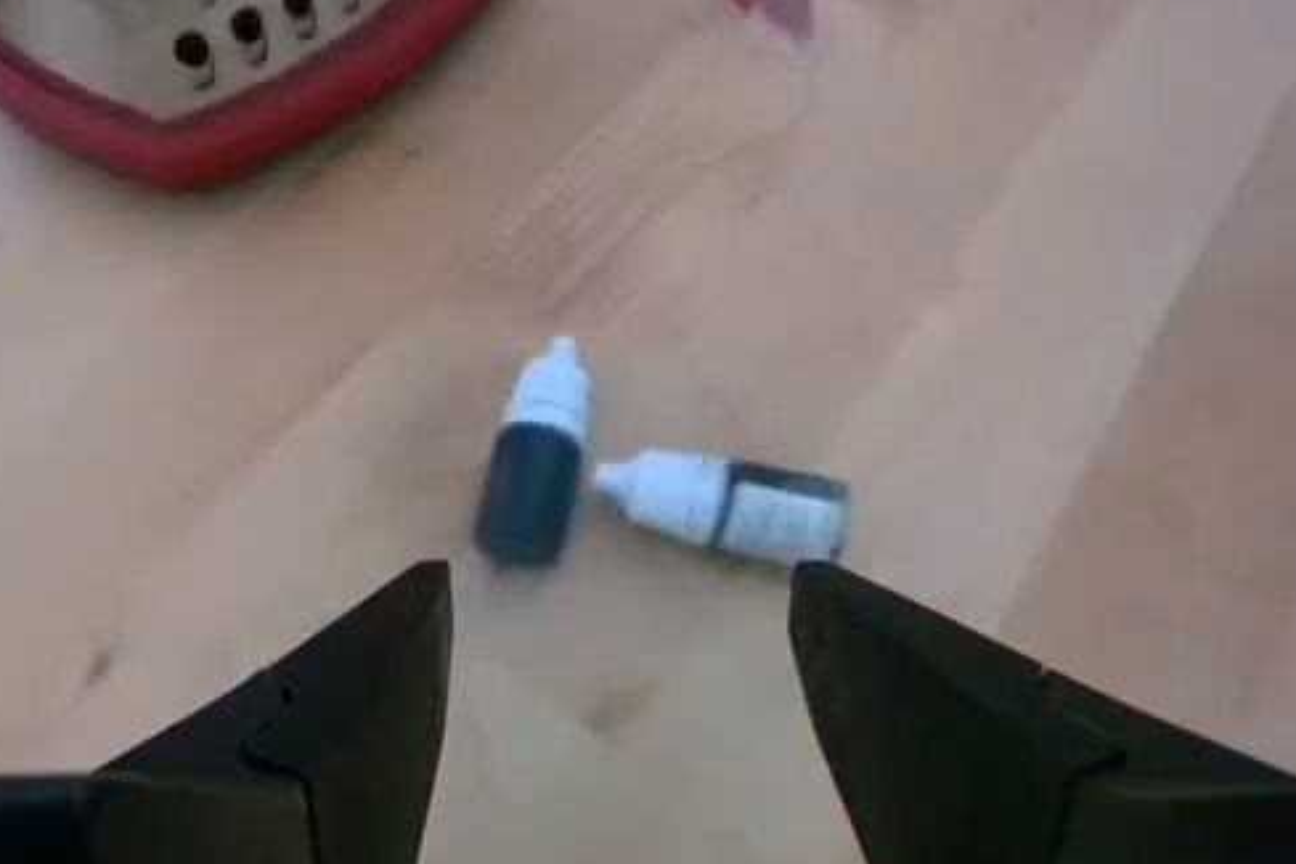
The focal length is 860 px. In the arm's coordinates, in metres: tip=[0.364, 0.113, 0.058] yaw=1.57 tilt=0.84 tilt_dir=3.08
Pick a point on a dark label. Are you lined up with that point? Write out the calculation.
Dark label: at (528, 496)
Where the gripper would land if it went straight down: (572, 693)
Offset right in the image ≈ -0.009 m
Offset up in the image ≈ 0.034 m
Image right, in the arm's axes = (cos(yaw), sin(yaw)) = (cos(1.57), sin(1.57)) = (0.001, 1.000)
Image up, in the arm's axes = (-sin(yaw), cos(yaw)) = (-1.000, 0.001)
Move = offset right * image right + offset up * image up = -0.009 * (0.001, 1.000) + 0.034 * (-1.000, 0.001) = (-0.034, -0.009) m
New position = tip + move = (0.364, 0.113) + (-0.034, -0.009) = (0.330, 0.104) m
Length of the move = sqrt((-0.034)^2 + (-0.009)^2) = 0.035 m
Lined up (within 0.02 m)? 0.035 >= 0.02, so no
